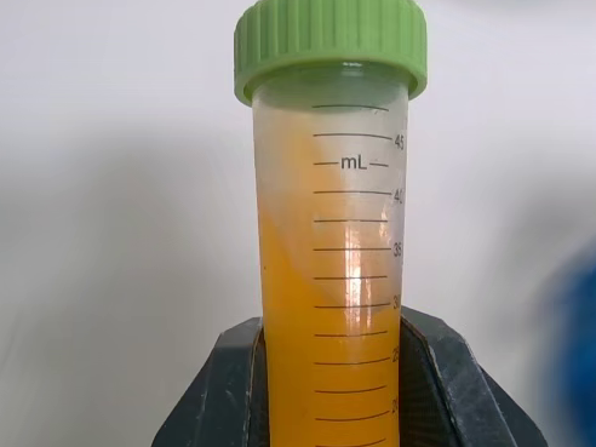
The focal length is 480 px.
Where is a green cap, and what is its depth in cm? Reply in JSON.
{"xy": [288, 29], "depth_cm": 7.2}
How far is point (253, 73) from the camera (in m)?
0.08
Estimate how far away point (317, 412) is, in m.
0.08
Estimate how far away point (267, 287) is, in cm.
8.5
